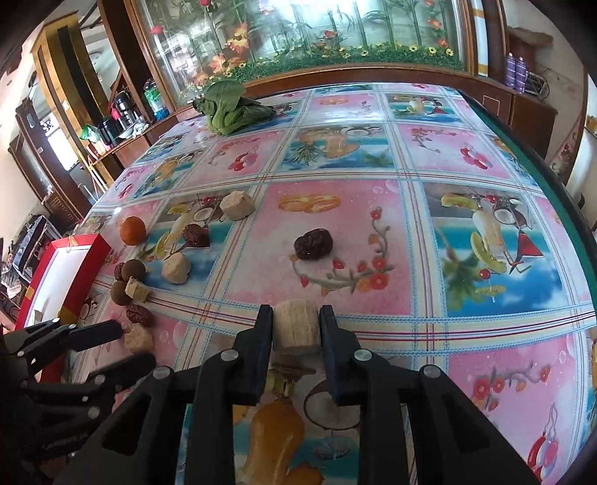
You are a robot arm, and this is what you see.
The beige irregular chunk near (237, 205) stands 2 centimeters high.
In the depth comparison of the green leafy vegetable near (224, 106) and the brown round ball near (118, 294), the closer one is the brown round ball.
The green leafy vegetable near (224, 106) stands 9 centimeters high.
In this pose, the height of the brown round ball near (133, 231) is 3 centimeters.
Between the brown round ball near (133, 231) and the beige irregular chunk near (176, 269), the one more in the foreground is the beige irregular chunk.
